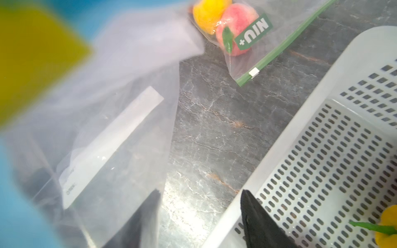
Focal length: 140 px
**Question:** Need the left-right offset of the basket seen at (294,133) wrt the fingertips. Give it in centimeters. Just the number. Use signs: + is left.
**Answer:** -10.1

